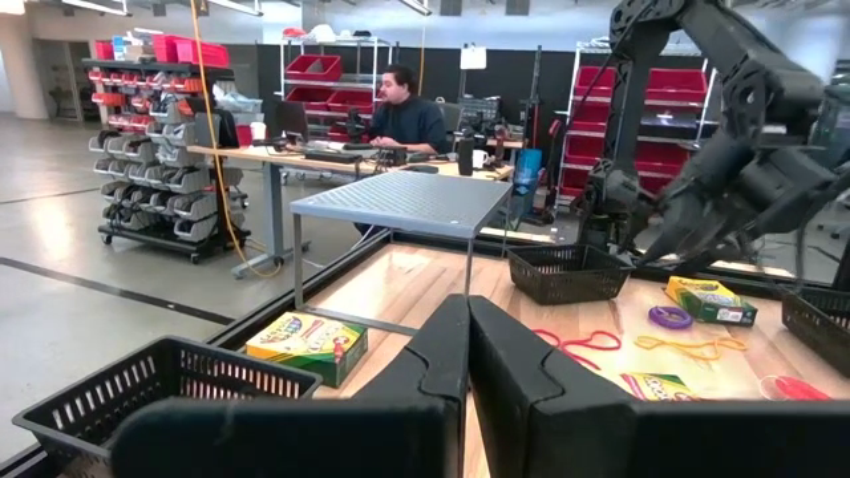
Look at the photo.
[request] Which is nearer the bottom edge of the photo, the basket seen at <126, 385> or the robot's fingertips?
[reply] The basket seen at <126, 385>.
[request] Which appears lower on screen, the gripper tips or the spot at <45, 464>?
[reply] The spot at <45, 464>.
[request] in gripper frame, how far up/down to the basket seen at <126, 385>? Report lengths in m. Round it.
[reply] Down 0.16 m.
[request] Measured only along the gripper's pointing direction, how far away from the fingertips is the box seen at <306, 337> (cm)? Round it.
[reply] ~27 cm.
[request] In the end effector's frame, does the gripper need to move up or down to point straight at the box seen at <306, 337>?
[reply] Down.
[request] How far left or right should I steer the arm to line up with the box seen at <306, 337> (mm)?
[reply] Left 131 mm.
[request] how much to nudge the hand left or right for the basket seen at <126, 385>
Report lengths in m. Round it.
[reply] Left 0.24 m.
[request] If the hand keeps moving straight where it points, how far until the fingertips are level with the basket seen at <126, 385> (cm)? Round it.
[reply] ~17 cm.
